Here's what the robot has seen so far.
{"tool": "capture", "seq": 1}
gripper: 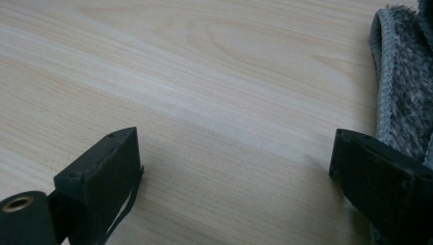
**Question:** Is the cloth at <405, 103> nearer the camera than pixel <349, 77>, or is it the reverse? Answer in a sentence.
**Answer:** Looking at the cloth at <405, 103> and pixel <349, 77>, what sits nearer the lens is the cloth at <405, 103>.

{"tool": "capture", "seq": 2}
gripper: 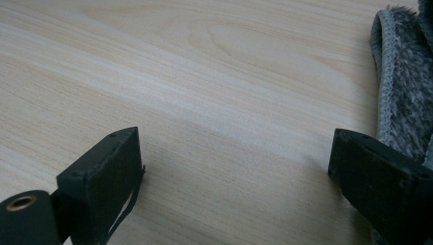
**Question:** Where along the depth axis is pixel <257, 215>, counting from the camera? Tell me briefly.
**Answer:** Looking through the camera, pixel <257, 215> is about 9.4 centimeters away.

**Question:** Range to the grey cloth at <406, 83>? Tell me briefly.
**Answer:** The grey cloth at <406, 83> sits 10.8 centimeters from the camera.

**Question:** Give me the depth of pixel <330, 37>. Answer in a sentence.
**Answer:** Seen from the camera, pixel <330, 37> lies at a depth of 14.7 centimeters.

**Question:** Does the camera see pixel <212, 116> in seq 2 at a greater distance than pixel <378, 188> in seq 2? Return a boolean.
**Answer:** True

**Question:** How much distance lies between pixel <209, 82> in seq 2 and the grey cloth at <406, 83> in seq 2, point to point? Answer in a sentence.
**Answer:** Pixel <209, 82> in seq 2 and the grey cloth at <406, 83> in seq 2 sit about 9.8 centimeters from each other.

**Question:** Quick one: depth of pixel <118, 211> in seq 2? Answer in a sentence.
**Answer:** In camera coordinates, pixel <118, 211> in seq 2 has a depth of 6.9 centimeters.

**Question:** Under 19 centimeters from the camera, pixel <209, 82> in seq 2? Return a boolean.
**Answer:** True

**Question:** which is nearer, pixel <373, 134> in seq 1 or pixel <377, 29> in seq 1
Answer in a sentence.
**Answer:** Between pixel <373, 134> in seq 1 and pixel <377, 29> in seq 1, the one more in the foreground is pixel <373, 134> in seq 1.

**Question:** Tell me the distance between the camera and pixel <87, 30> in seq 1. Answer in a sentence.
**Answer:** The photo places pixel <87, 30> in seq 1 at a depth of 14.7 centimeters.

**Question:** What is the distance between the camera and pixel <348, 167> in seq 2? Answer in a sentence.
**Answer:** The distance from the camera to pixel <348, 167> in seq 2 comes out to 7.9 centimeters.

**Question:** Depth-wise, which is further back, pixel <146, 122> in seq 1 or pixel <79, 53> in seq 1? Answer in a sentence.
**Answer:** Of the two, pixel <146, 122> in seq 1 and pixel <79, 53> in seq 1, the farther is pixel <79, 53> in seq 1.

